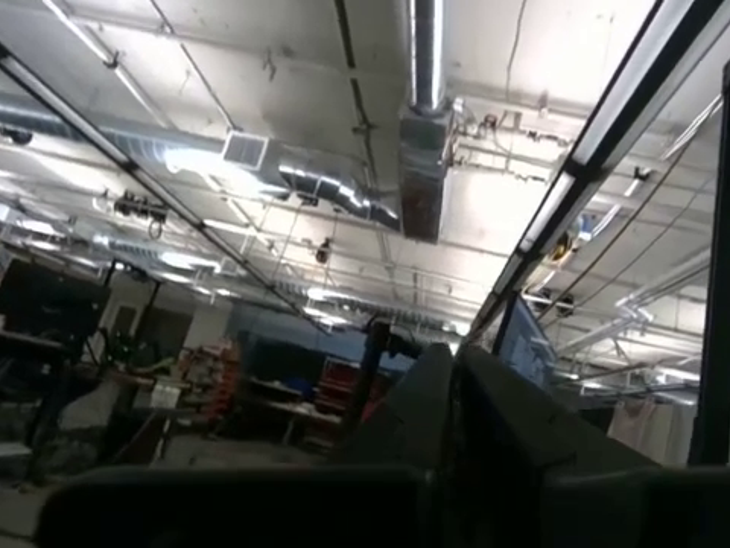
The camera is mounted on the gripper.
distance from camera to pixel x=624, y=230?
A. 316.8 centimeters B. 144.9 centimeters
A
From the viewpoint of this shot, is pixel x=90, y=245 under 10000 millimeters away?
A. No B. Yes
B
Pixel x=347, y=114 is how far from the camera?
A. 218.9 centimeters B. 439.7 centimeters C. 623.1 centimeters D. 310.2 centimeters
D
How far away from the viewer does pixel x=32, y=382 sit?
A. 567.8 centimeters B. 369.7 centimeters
B
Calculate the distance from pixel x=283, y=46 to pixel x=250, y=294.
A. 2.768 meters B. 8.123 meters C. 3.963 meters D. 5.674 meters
A
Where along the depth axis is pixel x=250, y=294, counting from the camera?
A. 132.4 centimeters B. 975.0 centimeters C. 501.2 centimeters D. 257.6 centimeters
C
